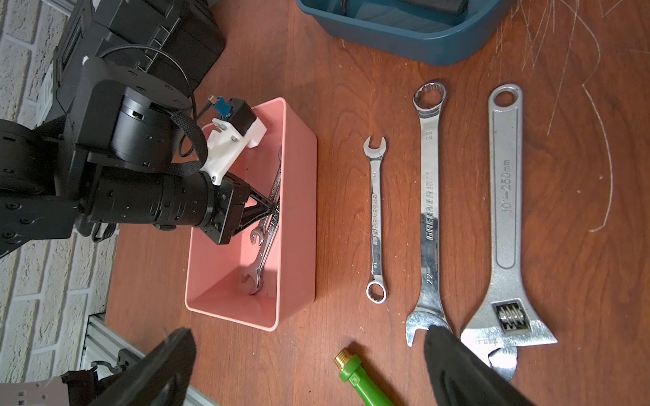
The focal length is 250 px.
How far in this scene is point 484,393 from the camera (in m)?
0.072

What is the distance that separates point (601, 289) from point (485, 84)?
187mm

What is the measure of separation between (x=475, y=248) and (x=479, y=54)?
0.183m

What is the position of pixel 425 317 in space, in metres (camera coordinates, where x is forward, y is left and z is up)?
(0.248, -0.097, -0.104)

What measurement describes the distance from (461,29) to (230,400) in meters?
0.507

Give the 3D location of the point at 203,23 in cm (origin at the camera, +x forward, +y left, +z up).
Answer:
(43.8, 21.9, 30.1)

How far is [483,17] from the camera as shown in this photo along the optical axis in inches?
8.30

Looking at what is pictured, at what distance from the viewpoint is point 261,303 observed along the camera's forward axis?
328 millimetres

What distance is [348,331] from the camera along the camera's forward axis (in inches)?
11.47

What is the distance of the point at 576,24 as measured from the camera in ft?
0.748

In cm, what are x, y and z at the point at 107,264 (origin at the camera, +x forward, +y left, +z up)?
(68.5, 62.2, -16.3)

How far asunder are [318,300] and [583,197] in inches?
10.60

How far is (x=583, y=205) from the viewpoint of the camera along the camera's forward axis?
0.691ft

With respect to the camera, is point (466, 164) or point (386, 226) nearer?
point (466, 164)

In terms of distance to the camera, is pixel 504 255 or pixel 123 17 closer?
pixel 504 255

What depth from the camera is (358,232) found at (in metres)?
0.301

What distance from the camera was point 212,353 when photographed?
15.68 inches

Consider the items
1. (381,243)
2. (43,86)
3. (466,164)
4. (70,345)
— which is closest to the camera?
(466,164)

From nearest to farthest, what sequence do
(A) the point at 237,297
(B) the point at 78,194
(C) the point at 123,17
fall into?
(B) the point at 78,194
(A) the point at 237,297
(C) the point at 123,17

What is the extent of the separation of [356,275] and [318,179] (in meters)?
0.126

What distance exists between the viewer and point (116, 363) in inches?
21.66

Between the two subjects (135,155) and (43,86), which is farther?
(43,86)

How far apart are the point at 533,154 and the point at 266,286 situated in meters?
0.335
